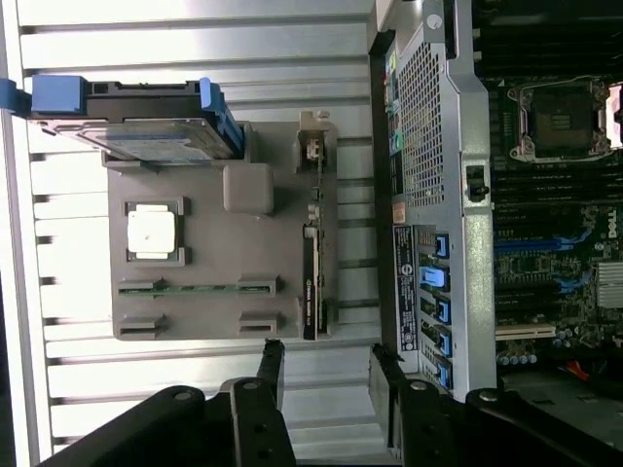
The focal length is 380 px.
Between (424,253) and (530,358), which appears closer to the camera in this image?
(424,253)

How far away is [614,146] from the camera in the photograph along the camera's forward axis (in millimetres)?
351

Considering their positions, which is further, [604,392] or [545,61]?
[545,61]

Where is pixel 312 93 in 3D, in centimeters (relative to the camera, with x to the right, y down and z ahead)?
(0.2, -14.0, 37.1)

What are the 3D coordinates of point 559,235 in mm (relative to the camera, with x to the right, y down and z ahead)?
(237, -2, 362)

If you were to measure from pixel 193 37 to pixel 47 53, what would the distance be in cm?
14.2

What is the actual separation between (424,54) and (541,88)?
0.175 metres

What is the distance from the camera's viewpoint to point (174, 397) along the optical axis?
9.5 cm

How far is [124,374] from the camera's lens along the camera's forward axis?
377mm

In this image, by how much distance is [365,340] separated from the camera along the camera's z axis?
382mm

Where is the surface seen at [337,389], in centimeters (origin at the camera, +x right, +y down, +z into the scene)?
(2.7, 15.2, 38.3)

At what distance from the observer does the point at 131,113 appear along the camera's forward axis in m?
0.214

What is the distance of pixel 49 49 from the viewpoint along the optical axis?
1.200 feet

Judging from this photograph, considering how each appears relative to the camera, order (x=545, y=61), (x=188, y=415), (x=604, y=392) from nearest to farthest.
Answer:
(x=188, y=415) < (x=604, y=392) < (x=545, y=61)

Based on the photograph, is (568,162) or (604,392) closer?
(604,392)

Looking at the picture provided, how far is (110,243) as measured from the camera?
1.193ft

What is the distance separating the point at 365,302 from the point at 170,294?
0.184 metres

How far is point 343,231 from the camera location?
37.7cm

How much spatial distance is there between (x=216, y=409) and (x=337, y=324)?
28.7 centimetres

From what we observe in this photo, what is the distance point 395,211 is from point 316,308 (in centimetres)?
11.8

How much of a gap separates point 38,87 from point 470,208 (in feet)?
0.808

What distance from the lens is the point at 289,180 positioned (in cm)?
36.8

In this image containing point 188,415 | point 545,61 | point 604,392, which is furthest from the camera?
point 545,61
